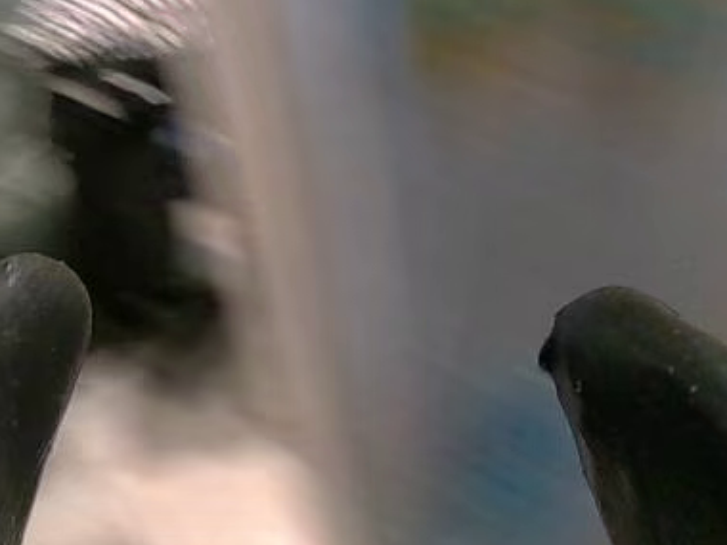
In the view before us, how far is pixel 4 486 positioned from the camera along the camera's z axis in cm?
7.2

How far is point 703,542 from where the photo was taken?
0.075 m

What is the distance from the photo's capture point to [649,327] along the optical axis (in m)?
0.088

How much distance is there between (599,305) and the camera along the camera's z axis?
0.099m

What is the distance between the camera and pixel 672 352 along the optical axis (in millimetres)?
82

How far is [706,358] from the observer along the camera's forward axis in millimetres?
79

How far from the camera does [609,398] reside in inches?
3.49

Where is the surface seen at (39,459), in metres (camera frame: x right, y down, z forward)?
(-0.036, 0.021, 0.083)

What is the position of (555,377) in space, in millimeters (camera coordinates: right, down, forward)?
(25, 14, 104)

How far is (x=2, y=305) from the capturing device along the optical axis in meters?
0.080

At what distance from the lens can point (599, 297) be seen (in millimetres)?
102
